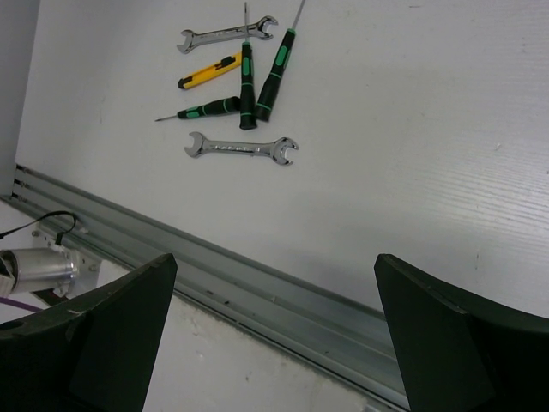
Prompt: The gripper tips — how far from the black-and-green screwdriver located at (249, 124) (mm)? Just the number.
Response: 247

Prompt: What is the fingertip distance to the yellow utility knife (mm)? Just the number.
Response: 312

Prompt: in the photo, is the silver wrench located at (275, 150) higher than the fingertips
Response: yes

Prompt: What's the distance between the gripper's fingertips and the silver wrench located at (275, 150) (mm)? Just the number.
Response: 224

